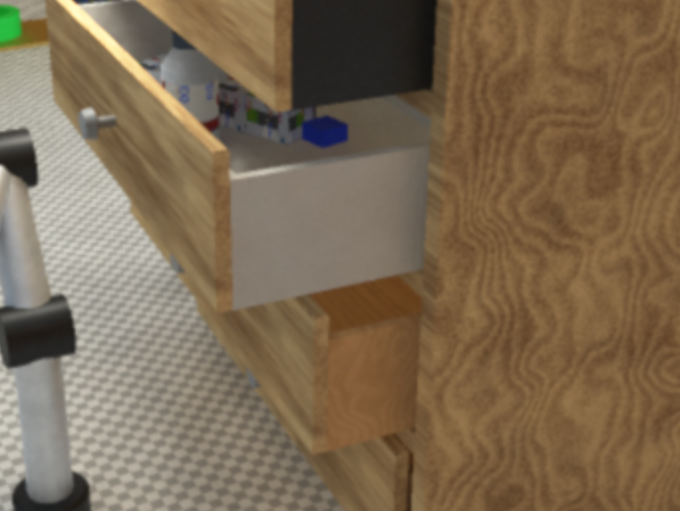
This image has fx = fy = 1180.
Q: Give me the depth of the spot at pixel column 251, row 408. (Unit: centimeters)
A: Roughly 125.3 cm.
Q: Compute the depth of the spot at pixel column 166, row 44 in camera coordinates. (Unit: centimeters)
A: Roughly 121.8 cm.
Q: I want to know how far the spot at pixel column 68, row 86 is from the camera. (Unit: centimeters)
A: Roughly 112.4 cm.
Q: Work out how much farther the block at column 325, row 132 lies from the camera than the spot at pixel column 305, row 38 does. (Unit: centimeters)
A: Roughly 32.2 cm.
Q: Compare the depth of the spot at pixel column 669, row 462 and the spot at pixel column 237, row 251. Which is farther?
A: The spot at pixel column 669, row 462.
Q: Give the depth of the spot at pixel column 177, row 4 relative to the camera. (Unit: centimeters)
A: Roughly 91.8 cm.
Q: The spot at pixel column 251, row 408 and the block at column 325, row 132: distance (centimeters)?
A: Roughly 33.0 cm.
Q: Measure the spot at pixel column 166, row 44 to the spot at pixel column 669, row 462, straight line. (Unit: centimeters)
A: Roughly 63.6 cm.
